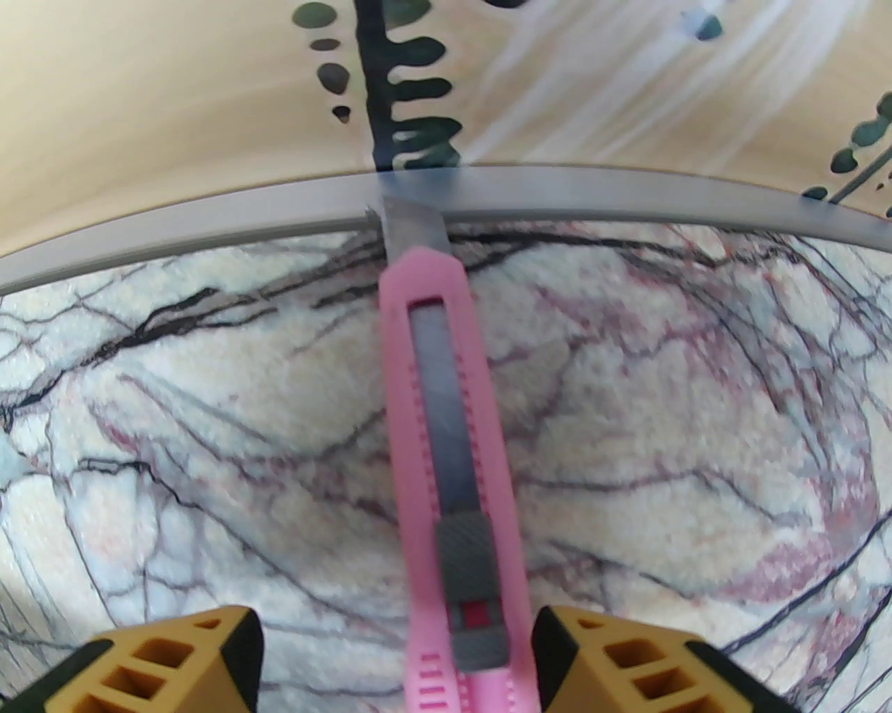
Query: I'm trying to aim at the pink utility knife at (469, 652) — tell me the sideways and up/down shift. Give it in centimeters. Reply in plain English.
Result: In the plane at right angles to the fingers, the tool must move to align with the pink utility knife at (469, 652) by 1.2 centimetres right and 1.0 centimetres down.
